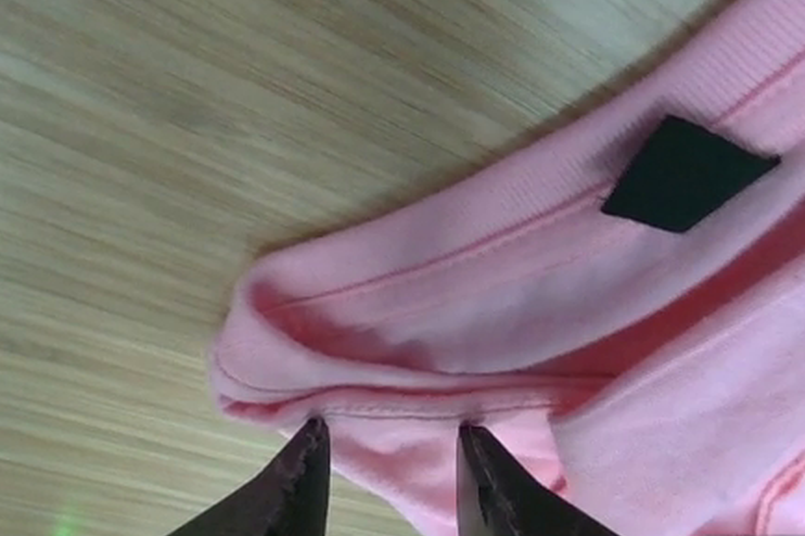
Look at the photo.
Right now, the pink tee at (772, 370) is 7 cm from the gripper tips.
